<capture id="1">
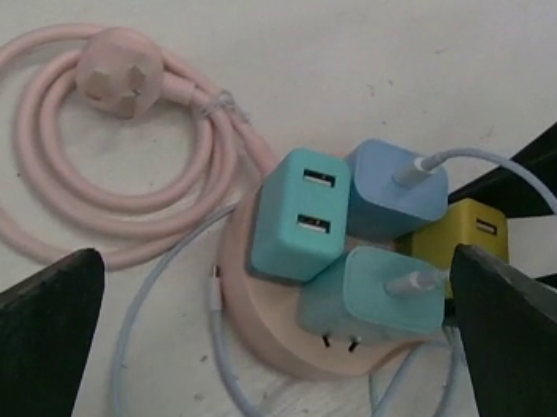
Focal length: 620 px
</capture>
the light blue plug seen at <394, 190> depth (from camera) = 23.6 centimetres
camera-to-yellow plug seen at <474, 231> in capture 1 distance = 24.1 centimetres
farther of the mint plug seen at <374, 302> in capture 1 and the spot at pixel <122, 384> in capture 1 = the spot at pixel <122, 384> in capture 1
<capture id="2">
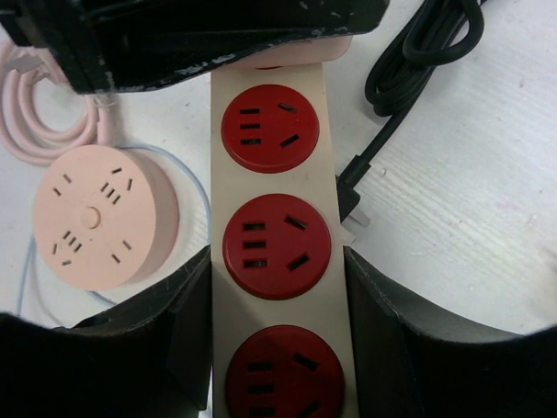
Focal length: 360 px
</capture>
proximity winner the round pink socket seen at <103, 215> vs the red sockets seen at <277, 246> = the red sockets
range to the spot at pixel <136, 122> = 27.0 centimetres
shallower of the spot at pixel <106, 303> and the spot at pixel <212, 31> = the spot at pixel <212, 31>
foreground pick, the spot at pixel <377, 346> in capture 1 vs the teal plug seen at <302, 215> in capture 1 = the teal plug seen at <302, 215> in capture 1
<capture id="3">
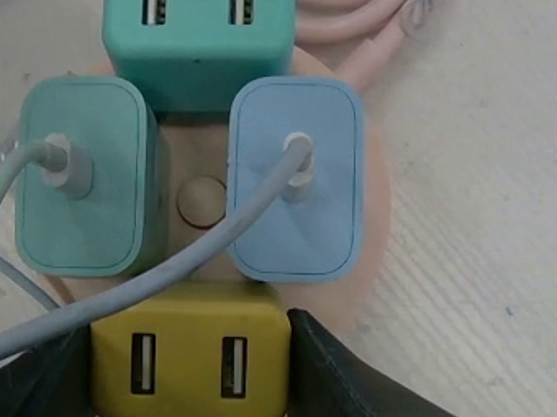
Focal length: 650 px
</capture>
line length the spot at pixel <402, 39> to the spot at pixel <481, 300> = 8.4 centimetres
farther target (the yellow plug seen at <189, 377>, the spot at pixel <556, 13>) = the spot at pixel <556, 13>
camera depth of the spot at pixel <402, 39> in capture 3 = 21.0 centimetres
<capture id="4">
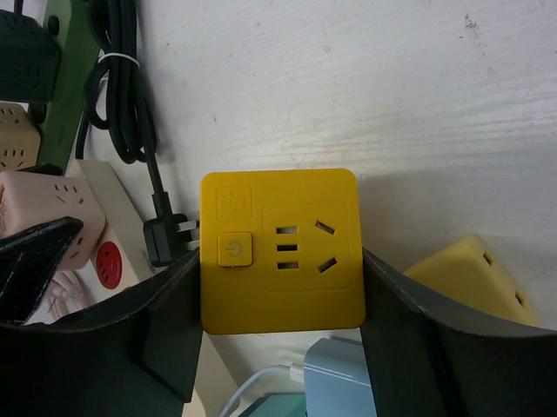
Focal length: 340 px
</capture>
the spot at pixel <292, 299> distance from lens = 12.1 centimetres
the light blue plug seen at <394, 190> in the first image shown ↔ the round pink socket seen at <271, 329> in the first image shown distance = 7.2 centimetres
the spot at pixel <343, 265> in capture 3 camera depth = 13.1 centimetres
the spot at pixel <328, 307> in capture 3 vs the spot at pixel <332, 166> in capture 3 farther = the spot at pixel <328, 307> in capture 3
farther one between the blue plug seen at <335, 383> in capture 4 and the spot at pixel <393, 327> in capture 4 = the blue plug seen at <335, 383> in capture 4
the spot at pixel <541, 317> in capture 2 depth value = 20.5 centimetres
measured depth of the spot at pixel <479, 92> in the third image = 21.2 centimetres
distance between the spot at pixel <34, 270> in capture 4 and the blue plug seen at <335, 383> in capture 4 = 20.6 centimetres
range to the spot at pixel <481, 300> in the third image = 20.4 centimetres
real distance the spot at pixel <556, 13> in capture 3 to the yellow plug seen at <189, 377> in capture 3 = 16.6 centimetres
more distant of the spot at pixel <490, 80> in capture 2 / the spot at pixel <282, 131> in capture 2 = the spot at pixel <490, 80> in capture 2
